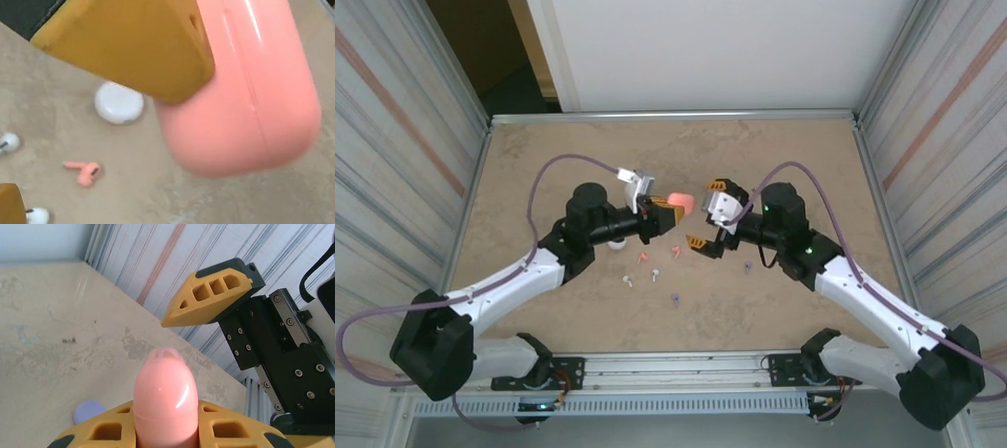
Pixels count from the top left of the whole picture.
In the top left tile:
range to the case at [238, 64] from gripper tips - 4 centimeters.
